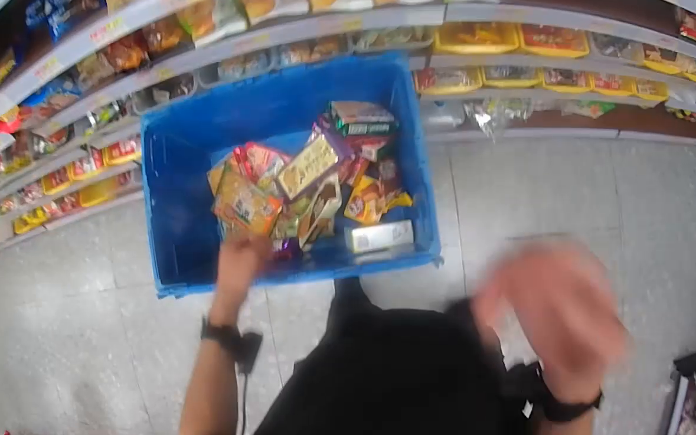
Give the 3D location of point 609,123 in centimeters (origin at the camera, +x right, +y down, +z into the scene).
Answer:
(174.5, -71.5, 193.2)

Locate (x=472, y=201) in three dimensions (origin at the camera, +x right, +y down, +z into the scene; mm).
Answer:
(485, -74, 1371)

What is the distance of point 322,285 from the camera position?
4.759 ft

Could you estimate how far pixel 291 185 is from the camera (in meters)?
0.850

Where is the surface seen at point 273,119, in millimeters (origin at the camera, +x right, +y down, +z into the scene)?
(-174, -238, 836)

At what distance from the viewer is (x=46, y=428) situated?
1476 mm

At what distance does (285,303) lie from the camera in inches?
56.31

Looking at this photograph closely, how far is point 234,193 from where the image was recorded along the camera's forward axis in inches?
34.43

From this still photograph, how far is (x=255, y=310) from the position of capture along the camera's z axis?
4.688 feet

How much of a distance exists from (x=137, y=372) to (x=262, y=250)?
1.458m

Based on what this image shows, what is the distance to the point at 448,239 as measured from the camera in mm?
1390

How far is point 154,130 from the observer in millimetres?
728

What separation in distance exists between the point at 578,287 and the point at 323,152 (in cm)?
66.8

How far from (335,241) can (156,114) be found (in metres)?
0.537

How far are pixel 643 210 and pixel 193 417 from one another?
6.362ft

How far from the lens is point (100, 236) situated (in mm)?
1440
